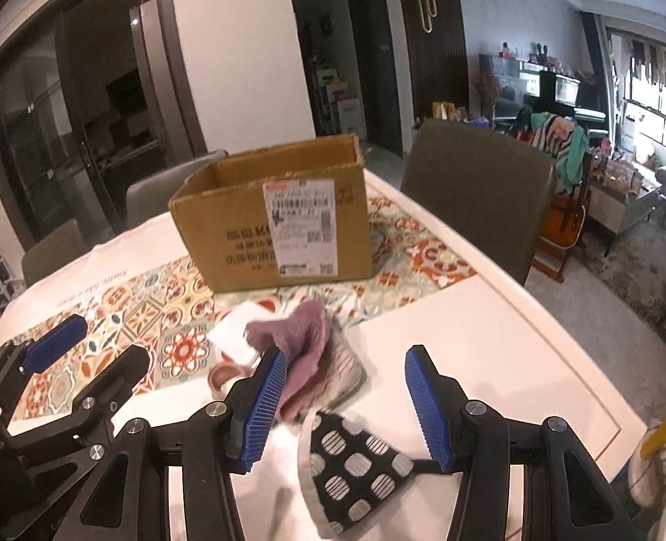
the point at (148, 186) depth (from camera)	696 mm.
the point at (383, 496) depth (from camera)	151 mm.
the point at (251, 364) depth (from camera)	285 mm.
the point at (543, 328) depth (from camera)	249 mm.
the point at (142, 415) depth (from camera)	244 mm.
